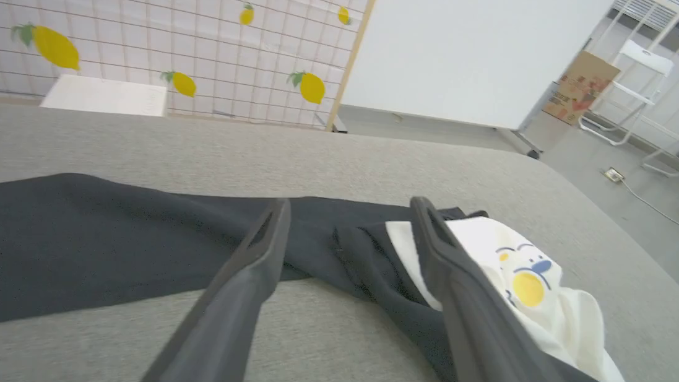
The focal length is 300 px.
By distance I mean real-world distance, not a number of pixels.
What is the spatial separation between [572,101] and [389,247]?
9.826ft

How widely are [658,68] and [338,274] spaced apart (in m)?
3.79

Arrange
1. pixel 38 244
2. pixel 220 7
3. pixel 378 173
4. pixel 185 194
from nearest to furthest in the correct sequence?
pixel 38 244
pixel 185 194
pixel 378 173
pixel 220 7

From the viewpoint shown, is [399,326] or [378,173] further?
[378,173]

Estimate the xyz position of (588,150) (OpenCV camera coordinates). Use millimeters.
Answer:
(1780, -293, 2142)

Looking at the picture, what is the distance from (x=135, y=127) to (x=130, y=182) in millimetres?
92

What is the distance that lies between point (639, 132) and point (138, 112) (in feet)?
13.43

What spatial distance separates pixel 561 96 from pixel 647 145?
1220 millimetres

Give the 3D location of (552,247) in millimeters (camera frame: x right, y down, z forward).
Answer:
(265, 71, 377)

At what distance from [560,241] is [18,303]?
1.719ft

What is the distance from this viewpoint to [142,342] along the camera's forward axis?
0.17 m

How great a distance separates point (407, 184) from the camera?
373 mm

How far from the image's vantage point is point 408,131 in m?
1.38

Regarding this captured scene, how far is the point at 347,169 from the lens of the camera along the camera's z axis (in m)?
0.36

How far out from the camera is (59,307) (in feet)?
0.54

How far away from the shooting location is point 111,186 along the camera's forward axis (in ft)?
0.73

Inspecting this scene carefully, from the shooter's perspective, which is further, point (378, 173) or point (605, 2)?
point (605, 2)

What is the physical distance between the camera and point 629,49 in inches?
99.52

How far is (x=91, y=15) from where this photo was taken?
61.5 centimetres

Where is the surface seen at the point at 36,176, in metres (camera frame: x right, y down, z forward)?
(-0.229, -0.011, 0.220)

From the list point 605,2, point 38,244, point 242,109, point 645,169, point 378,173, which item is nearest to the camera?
point 38,244

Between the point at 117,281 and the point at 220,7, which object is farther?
the point at 220,7

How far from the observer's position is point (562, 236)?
16.17 inches
